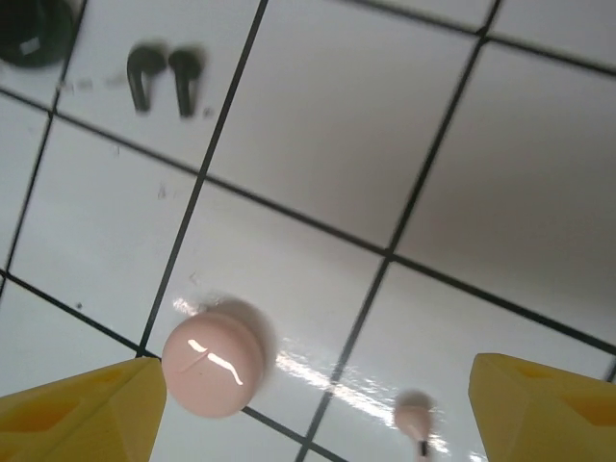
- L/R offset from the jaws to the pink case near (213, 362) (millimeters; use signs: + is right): -45
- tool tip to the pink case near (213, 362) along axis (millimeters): 61
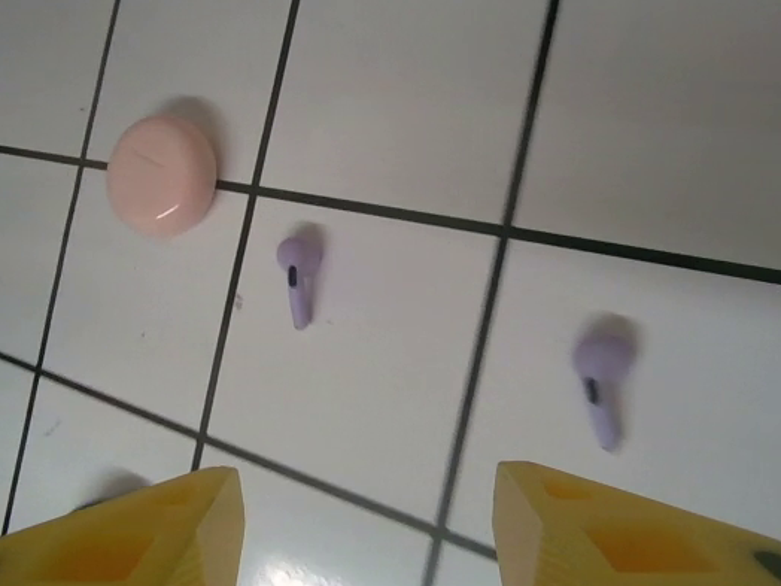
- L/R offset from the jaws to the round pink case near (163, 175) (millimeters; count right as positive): -77
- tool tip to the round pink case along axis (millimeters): 155
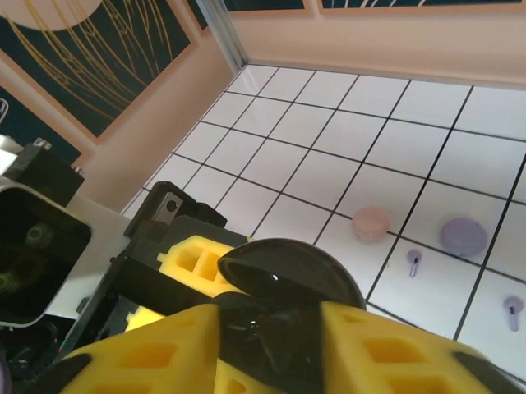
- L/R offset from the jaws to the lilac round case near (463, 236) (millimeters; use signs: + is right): 242
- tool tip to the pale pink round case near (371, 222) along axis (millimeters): 314
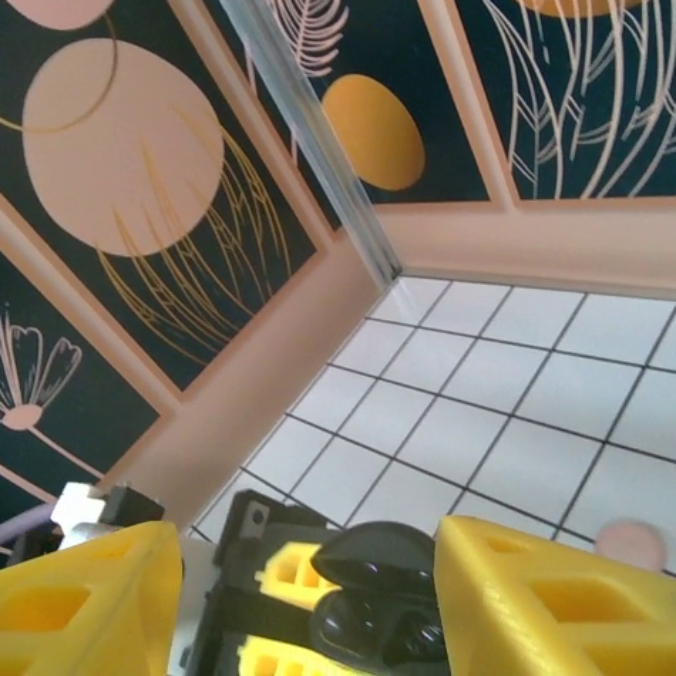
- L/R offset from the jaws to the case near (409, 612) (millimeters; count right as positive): 31
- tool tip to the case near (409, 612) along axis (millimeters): 41
